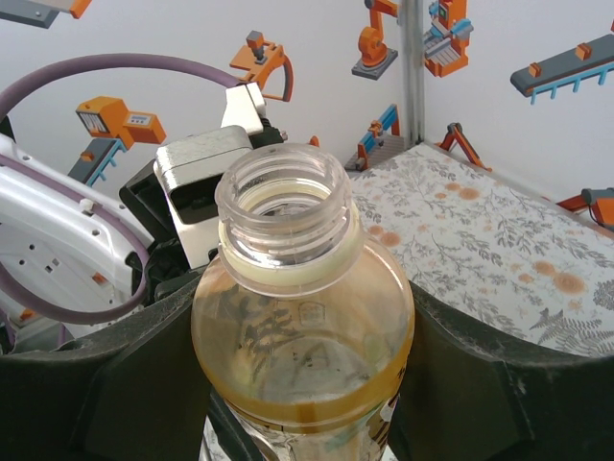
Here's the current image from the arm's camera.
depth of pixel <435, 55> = 0.837 m
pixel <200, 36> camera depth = 0.656 m
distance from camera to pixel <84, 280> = 0.463 m
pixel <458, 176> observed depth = 0.829 m
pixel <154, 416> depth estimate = 0.081 m
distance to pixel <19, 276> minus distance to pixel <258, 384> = 0.317 m
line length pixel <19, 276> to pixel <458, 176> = 0.788 m
